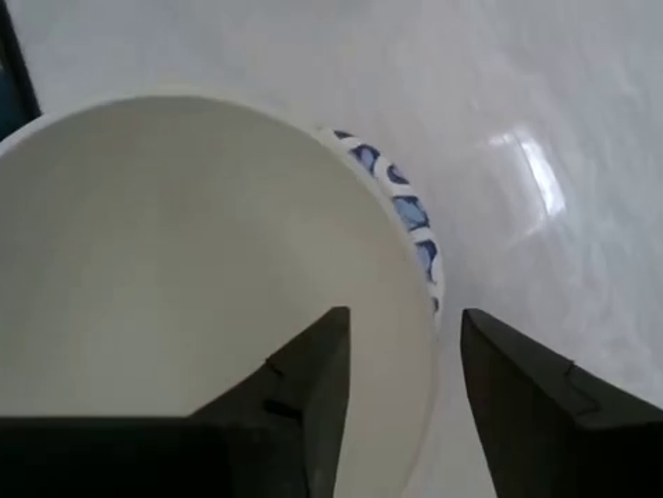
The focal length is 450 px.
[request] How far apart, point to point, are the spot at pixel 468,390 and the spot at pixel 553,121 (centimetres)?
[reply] Just about 25 centimeters.
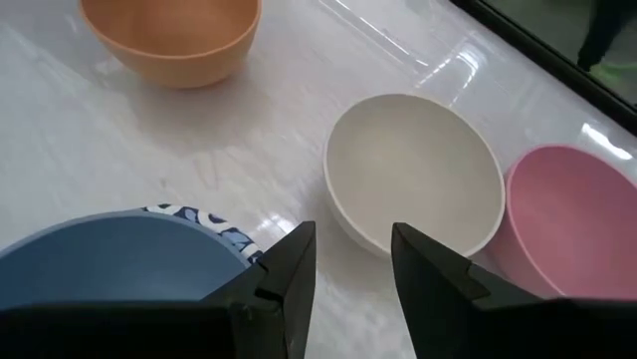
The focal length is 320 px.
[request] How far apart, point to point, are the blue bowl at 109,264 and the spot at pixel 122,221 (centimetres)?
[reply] Just about 3 centimeters.
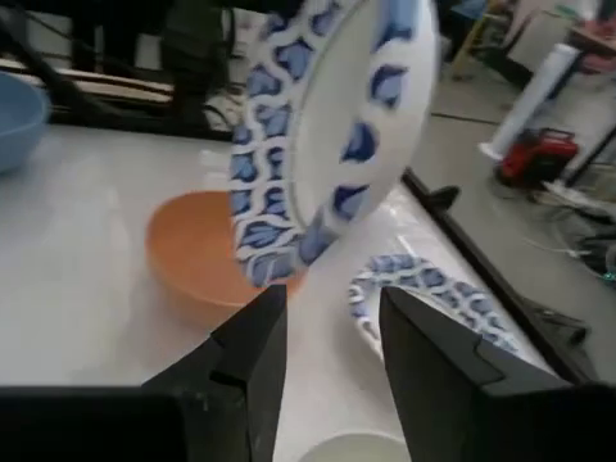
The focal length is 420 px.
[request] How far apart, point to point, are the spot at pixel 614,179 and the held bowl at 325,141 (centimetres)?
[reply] Just about 362 centimeters.
